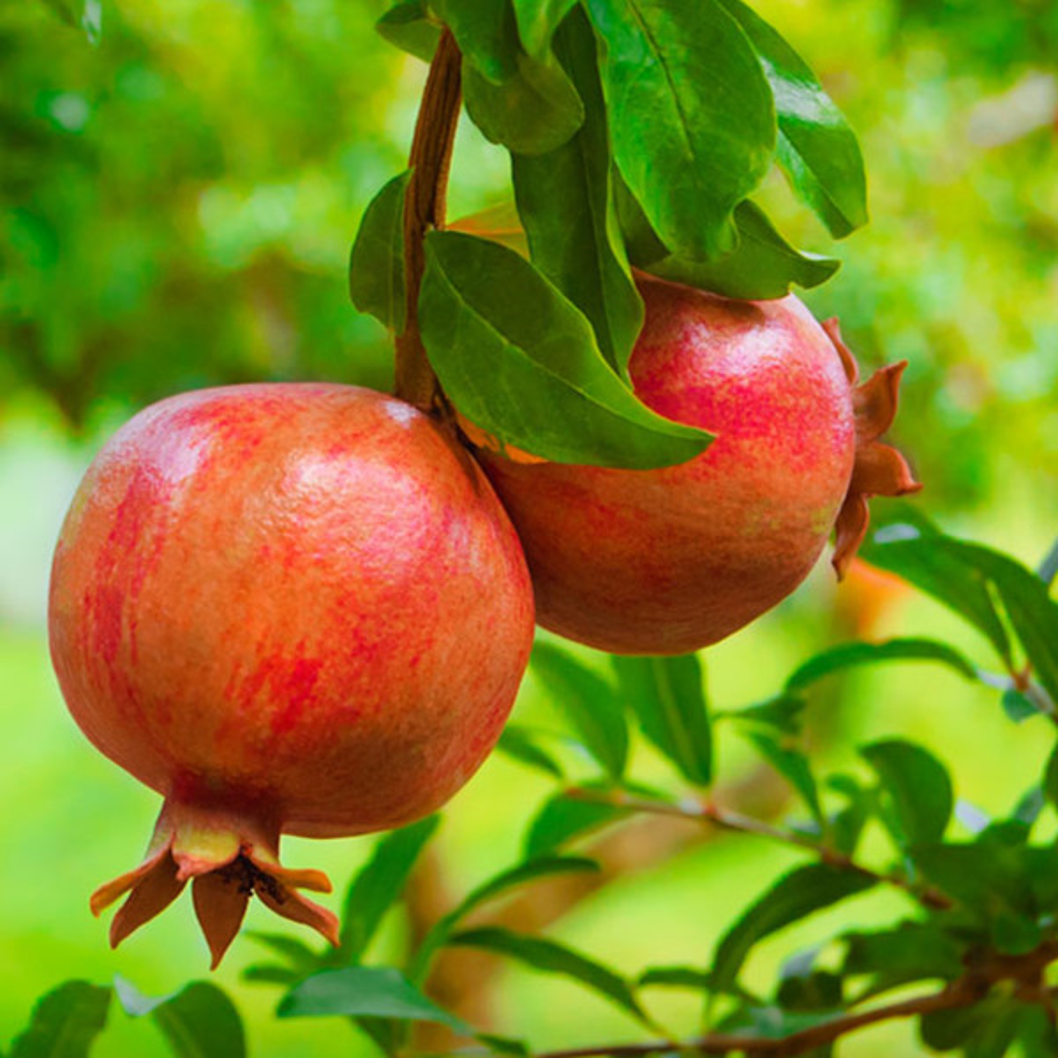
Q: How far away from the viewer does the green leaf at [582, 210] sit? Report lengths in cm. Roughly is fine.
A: 41 cm.
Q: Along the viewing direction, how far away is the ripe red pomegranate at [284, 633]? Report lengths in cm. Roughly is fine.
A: 38 cm.
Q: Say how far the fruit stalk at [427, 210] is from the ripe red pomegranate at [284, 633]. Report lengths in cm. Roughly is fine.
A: 9 cm.
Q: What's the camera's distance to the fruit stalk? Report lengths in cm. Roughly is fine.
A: 41 cm.
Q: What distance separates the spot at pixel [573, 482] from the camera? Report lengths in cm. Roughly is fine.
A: 42 cm.
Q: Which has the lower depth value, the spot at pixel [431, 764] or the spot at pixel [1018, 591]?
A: The spot at pixel [431, 764].
